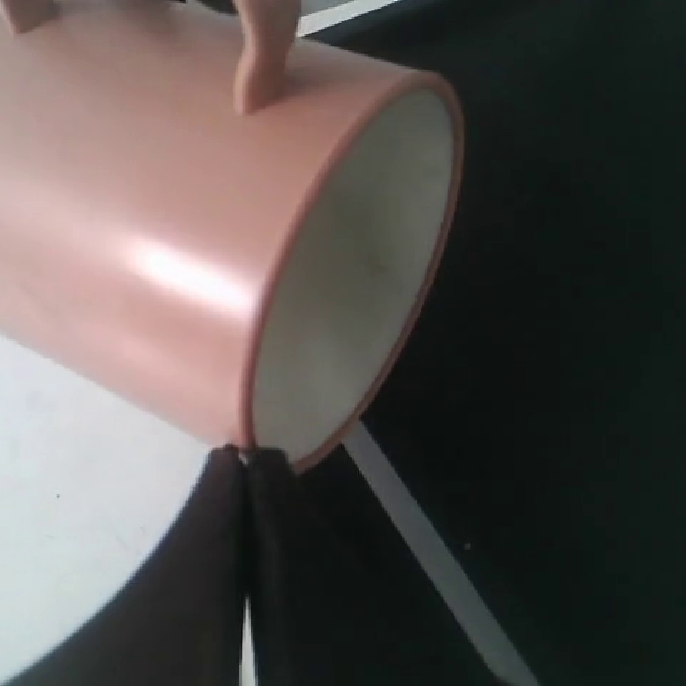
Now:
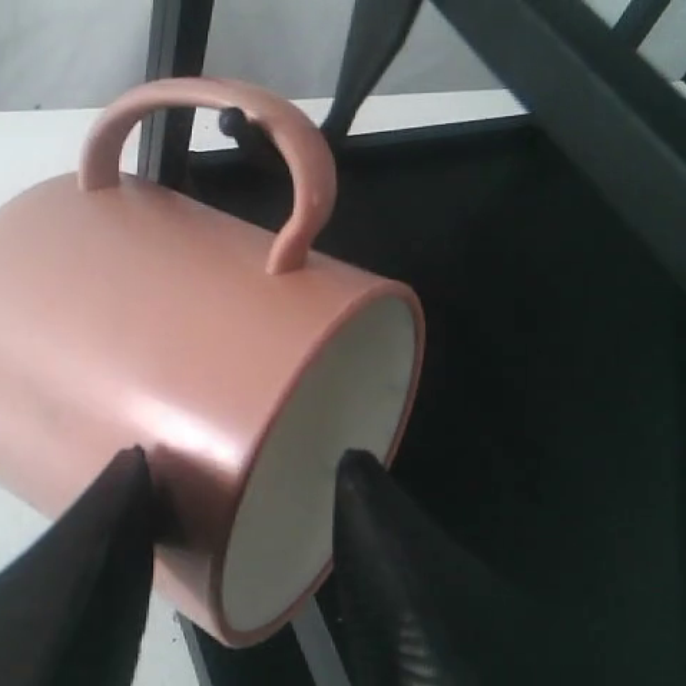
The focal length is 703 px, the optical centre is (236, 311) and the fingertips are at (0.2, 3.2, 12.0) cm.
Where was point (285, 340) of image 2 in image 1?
[278, 187]
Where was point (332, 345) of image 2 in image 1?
[343, 168]
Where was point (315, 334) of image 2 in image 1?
[317, 166]
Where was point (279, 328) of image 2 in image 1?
[271, 168]
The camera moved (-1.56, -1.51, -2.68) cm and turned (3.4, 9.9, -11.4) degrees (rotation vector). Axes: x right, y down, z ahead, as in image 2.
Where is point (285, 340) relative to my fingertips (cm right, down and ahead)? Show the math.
In image 1: (278, 187)
Lens distortion: small
With the camera's turn undone = (278, 187) rotated by (-3.4, -9.9, 11.4) degrees = (177, 228)
Parallax in y = 228 - 340 = -112 px
Pixels from centre = 228 - 311 = -83 px
Depth = (focal length · move down - pixels from centre · move ahead) / parallax = (703 · (-1.51) - (-83) · (-2.68)) / (-112) = (-1061.53 - 222.44) / (-112) = -1283.97 / (-112) = 11.5 cm
Right of the camera = (x - centre x) · depth / focal length = (285 - 236) · 11.5 / 703 = 0.8 cm
Down from the camera = (y - centre y) · depth / focal length = (340 - 311) · 11.5 / 703 = 0.5 cm
Offset = (right, down, depth) - fingertips = (0.8, 0.5, 11.5) - (0.2, 3.2, 12.0) = (0.6, -2.7, -0.5) cm
Would closing now pinch that exact spot? no
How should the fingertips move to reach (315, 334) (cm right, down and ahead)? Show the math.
In image 1: (317, 166)
Lens distortion: small
With the camera's turn undone = (317, 166) rotated by (-3.4, -9.9, 11.4) degrees = (218, 216)
Parallax in y = 216 - 334 = -118 px
Pixels from centre = 216 - 311 = -95 px
Depth = (focal length · move down - pixels from centre · move ahead) / parallax = (703 · (-1.51) - (-95) · (-2.68)) / (-118) = (-1061.53 - 254.6) / (-118) = -1316.13 / (-118) = 11.2 cm
Right of the camera = (x - centre x) · depth / focal length = (315 - 236) · 11.2 / 703 = 1.3 cm
Down from the camera = (y - centre y) · depth / focal length = (334 - 311) · 11.2 / 703 = 0.4 cm
Offset = (right, down, depth) - fingertips = (1.3, 0.4, 11.2) - (0.2, 3.2, 12.0) = (1.1, -2.8, -0.8) cm
Would closing now pinch that exact spot? no
